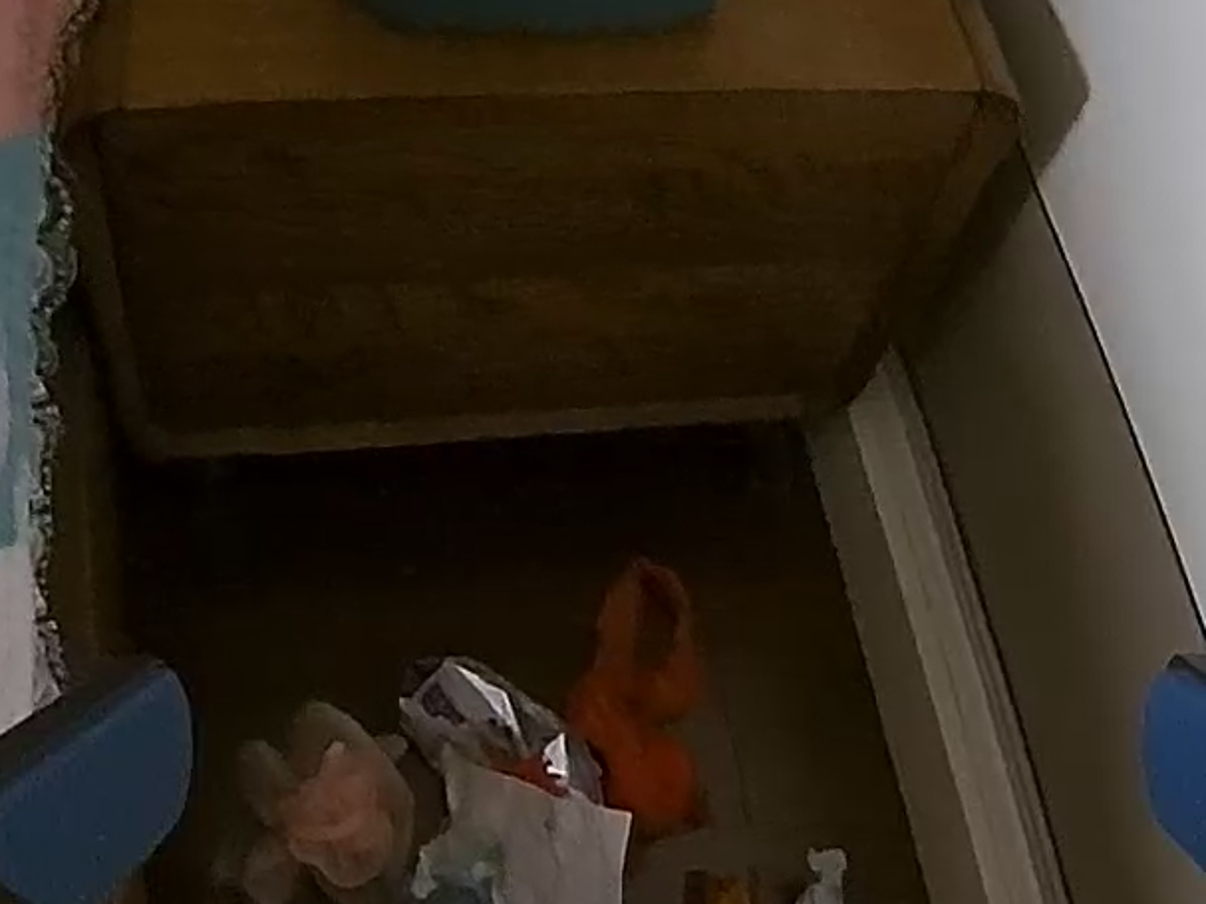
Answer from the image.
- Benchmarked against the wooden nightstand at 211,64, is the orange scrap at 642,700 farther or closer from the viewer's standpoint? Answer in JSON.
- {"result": "farther"}
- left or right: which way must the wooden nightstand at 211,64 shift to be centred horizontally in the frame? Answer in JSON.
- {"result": "right"}
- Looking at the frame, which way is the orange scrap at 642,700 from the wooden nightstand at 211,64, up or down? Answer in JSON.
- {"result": "down"}
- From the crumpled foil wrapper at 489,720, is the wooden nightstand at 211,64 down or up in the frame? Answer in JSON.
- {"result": "up"}
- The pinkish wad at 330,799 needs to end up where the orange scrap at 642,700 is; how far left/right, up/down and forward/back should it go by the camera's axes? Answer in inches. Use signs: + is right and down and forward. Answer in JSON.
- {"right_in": 7.1, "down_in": -1.3, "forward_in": 4.7}
